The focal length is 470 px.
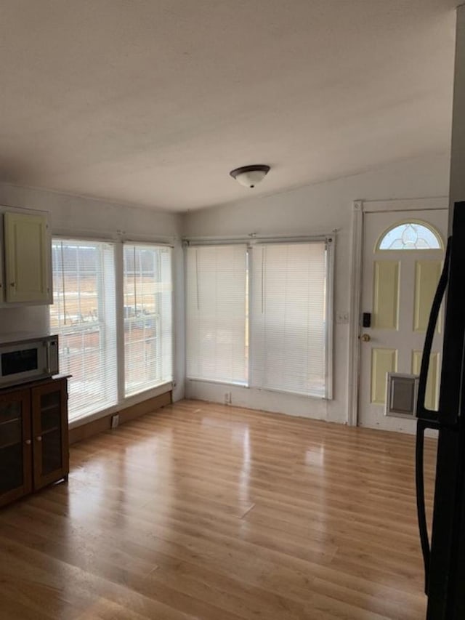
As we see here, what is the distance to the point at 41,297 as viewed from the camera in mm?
3418

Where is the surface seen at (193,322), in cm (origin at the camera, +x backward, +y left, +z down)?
(-562, 46, 15)

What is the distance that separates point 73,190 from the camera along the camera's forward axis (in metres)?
4.04

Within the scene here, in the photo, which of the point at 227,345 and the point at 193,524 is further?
the point at 227,345

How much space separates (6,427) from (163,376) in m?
2.45

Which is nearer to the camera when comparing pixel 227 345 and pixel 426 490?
pixel 426 490

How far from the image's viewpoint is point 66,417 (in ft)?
11.5

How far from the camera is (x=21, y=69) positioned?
6.37 ft

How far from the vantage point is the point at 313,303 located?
4.86 metres

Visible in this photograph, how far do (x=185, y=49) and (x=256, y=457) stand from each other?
10.1 ft

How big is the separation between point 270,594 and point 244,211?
3792mm

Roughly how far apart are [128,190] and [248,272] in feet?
5.25

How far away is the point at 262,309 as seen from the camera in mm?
5141

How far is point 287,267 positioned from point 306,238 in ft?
1.17

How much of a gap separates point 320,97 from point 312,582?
2.55m

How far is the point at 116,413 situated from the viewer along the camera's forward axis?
4.75 m

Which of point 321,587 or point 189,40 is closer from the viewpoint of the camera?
point 189,40

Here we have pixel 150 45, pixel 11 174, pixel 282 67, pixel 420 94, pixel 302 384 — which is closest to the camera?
pixel 150 45

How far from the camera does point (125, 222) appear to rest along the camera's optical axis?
4711 mm

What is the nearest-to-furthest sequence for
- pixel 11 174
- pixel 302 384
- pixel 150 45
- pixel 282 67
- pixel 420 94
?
pixel 150 45, pixel 282 67, pixel 420 94, pixel 11 174, pixel 302 384

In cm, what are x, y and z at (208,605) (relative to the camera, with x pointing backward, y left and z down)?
(-221, 11, 138)

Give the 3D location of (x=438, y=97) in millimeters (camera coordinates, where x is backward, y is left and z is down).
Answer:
(-2785, -1210, -1251)

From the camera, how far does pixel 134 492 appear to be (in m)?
3.34
